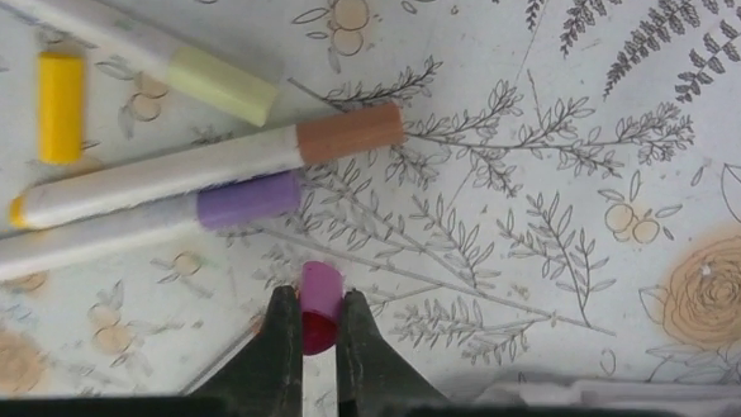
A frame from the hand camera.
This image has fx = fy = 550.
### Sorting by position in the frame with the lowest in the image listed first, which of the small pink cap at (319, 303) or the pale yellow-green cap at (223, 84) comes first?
The small pink cap

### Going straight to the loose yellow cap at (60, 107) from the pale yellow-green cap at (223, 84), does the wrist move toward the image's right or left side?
Left

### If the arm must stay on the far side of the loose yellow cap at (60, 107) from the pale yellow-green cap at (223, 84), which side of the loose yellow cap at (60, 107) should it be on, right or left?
Left

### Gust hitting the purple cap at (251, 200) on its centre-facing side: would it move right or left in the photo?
Left

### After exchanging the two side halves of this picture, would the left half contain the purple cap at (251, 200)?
No

